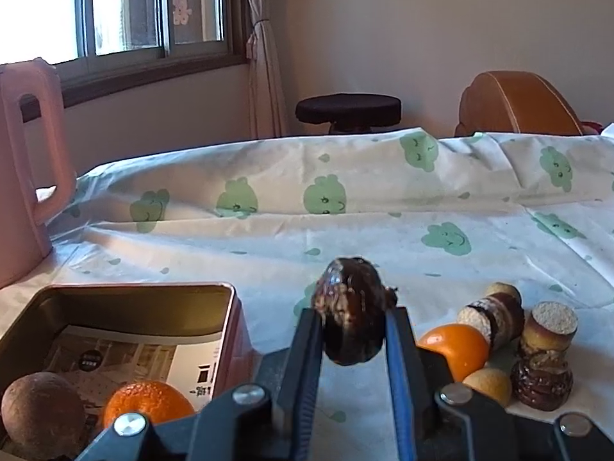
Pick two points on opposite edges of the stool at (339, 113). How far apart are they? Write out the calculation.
True size ~ 58.5 cm
Edge pixels: (294, 113), (401, 113)
Size in pixels = 401 - 294 = 107 px
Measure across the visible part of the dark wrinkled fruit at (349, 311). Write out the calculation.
True size ~ 3.4 cm
Edge pixels: (333, 362), (366, 260)
Size in pixels = sqrt((366 - 333)**2 + (362 - 260)**2) = 107 px
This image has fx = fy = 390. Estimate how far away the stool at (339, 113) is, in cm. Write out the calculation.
Depth = focal length * true size / size in pixels = 390 * 58.5 / 107 = 213.2 cm
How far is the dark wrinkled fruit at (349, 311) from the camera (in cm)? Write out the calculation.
Depth = focal length * true size / size in pixels = 390 * 3.4 / 107 = 12.4 cm
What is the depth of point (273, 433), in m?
0.07
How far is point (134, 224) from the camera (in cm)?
35.9
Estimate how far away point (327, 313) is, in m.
0.12
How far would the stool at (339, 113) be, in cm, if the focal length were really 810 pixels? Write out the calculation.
Depth = focal length * true size / size in pixels = 810 * 58.5 / 107 = 442.9 cm
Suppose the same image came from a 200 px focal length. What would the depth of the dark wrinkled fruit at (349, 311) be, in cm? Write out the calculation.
Depth = focal length * true size / size in pixels = 200 * 3.4 / 107 = 6.4 cm
